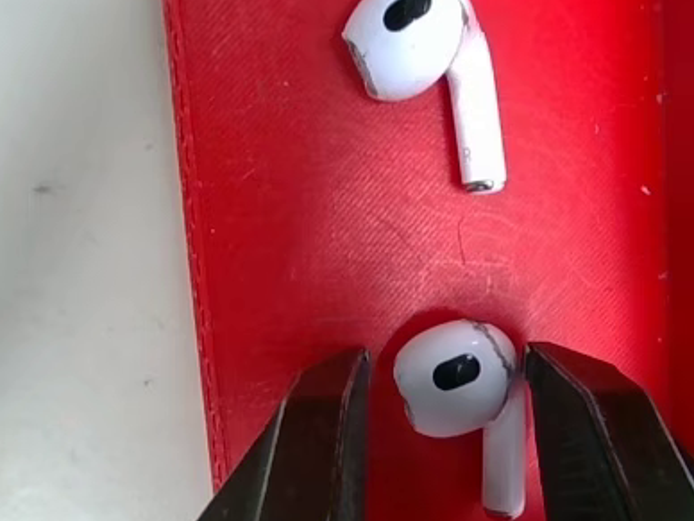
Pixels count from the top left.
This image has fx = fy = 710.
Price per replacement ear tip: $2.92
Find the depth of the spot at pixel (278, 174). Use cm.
11 cm
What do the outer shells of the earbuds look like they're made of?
Glossy white plastic
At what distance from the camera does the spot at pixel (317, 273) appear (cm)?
11 cm
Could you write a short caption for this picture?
Two white wireless earbuds rest on a red textured surface, one of them between dark gripper jaws.
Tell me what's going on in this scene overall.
Two white earbuds with black oval patches lie on a scuffed red surface with a stitched-looking edge. Dark gripper jaws reach in from the bottom, on either side of the nearer earbud. A pale, lightly marked surface fills the left side.
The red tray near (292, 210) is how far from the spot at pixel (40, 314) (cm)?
4 cm
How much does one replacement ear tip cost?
$2.92
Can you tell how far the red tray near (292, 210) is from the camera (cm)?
11 cm
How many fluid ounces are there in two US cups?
Two US cups hold 16 US fluid ounces.
